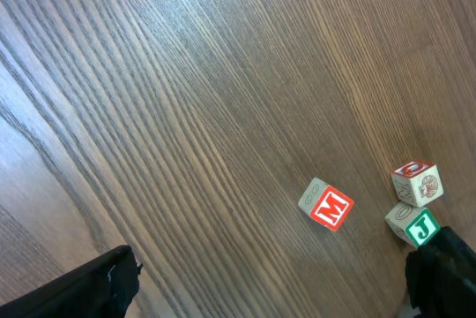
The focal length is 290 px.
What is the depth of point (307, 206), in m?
0.24
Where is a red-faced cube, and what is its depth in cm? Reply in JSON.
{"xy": [325, 204], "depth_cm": 23.3}
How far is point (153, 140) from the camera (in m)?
0.22
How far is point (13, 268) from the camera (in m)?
0.21
